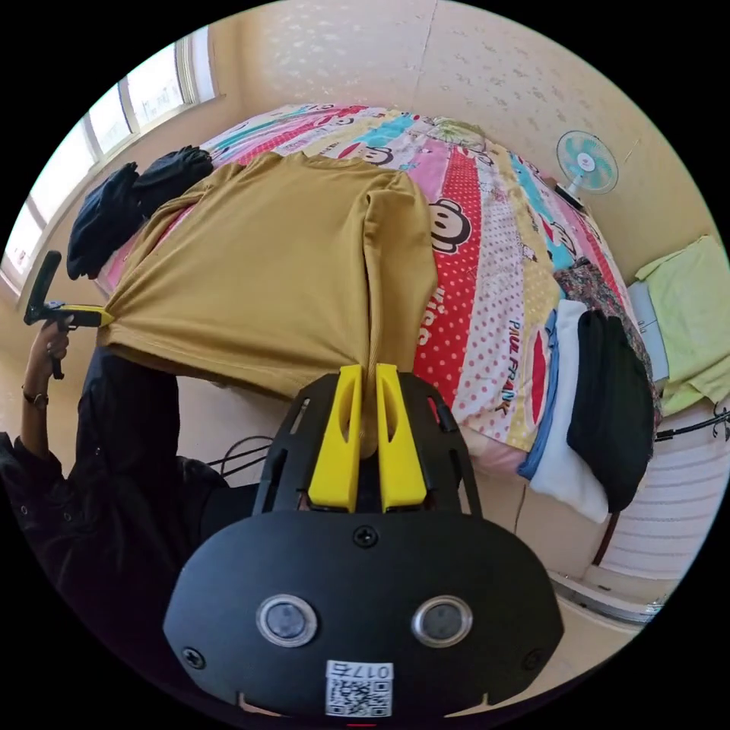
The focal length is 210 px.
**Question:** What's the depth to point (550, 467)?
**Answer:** Around 24.8 centimetres

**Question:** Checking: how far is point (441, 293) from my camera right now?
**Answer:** Around 34.4 centimetres

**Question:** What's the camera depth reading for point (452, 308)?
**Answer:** Around 34.1 centimetres

